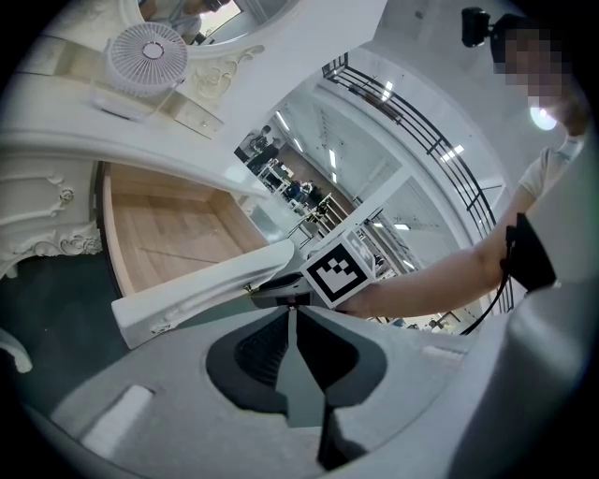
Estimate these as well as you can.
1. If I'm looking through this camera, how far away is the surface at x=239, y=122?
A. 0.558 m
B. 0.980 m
A
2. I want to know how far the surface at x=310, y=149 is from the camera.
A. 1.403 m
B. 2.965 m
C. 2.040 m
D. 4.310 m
D
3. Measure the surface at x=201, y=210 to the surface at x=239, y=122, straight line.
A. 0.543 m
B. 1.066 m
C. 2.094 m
A
